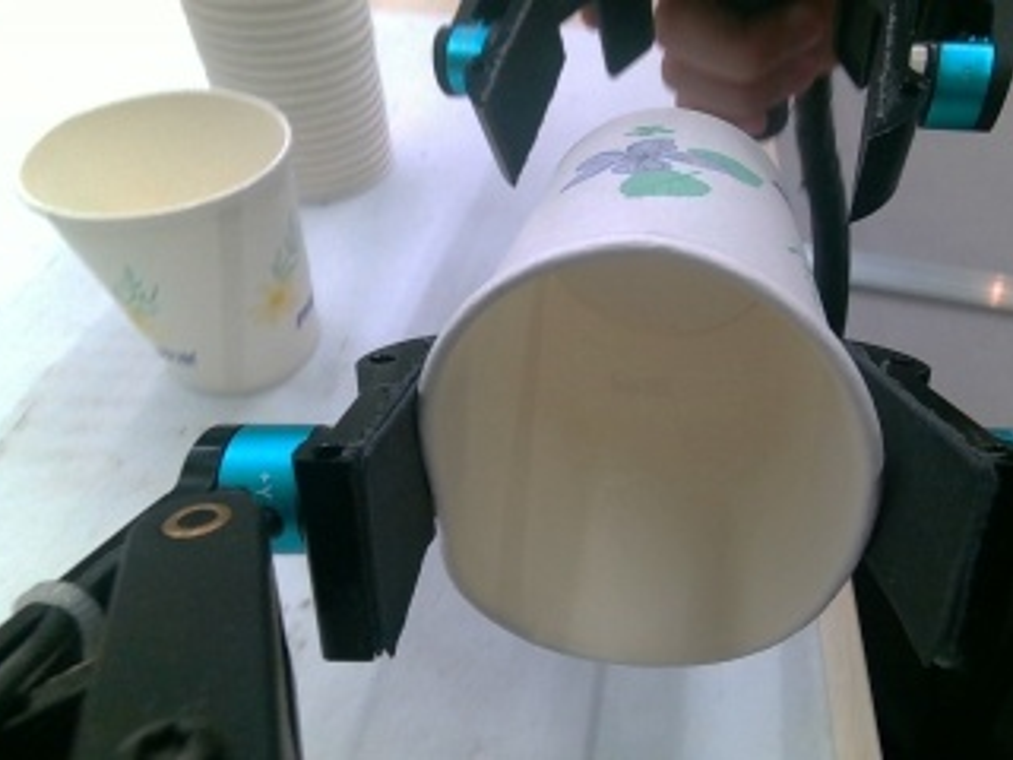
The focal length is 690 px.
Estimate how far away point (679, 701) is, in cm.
17.9
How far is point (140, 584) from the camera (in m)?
0.060
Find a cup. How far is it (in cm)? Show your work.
Pixel: (156, 178)
Edge pixels: (146, 95), (188, 383)
Size in pixels = √((188 - 146)² + (383 - 95)²) = 291 px
True size ≈ 9.3 cm
Depth = focal length × true size / size in pixels = 690 × 9.3 / 291 = 22.1 cm
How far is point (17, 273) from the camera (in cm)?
28.0
